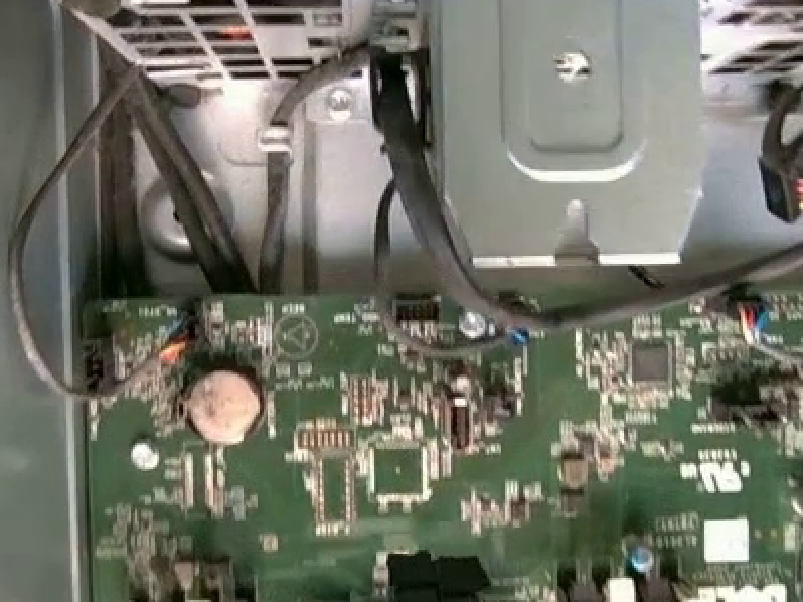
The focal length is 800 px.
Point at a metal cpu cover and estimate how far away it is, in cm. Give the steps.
Pixel: (576, 133)
Endpoints: (434, 37), (698, 27)
Apparent span = √((698 - 434)² + (37 - 27)²) = 264 px
Real span ≈ 4.9 cm
Distance from the camera = focal length × real span / apparent span = 800 × 4.9 / 264 = 14.8 cm
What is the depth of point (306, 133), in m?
0.240
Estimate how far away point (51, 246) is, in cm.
20.9
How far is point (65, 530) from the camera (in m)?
0.216
